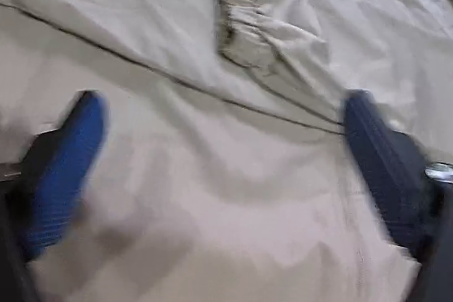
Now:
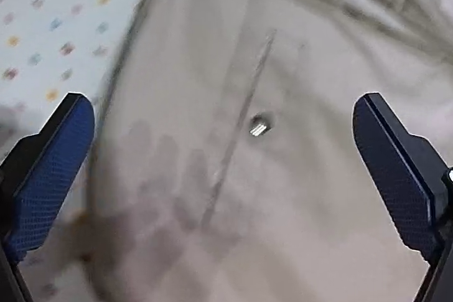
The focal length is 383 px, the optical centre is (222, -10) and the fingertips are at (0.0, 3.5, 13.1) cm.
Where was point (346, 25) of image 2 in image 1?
[172, 103]
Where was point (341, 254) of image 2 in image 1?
out of view
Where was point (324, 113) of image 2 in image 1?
[106, 231]
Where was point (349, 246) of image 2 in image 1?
out of view
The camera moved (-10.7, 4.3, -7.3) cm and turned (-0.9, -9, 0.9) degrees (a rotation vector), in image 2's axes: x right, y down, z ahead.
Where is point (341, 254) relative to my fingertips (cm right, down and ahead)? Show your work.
Match in image 1: out of view, so can't triangulate
Depth by eye ≈ 18.1 cm
Right of the camera ≈ 7.1 cm
Down from the camera ≈ 15.8 cm
From the fingertips = (right, down, depth) - fingertips = (7.1, 15.8, 18.1) - (0.0, 3.5, 13.1) = (7.1, 12.3, 5.0) cm
If I closed now, would that point be between the fingertips? no
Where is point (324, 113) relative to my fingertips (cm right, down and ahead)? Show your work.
Match in image 1: (106, 231)
Lens distortion: too large to triangulate
Depth by eye ≈ 24.8 cm
Right of the camera ≈ 7.1 cm
Down from the camera ≈ 8.5 cm
From the fingertips = (right, down, depth) - fingertips = (7.1, 8.5, 24.8) - (0.0, 3.5, 13.1) = (7.1, 5.0, 11.7) cm
If I closed now, would that point be between the fingertips? no
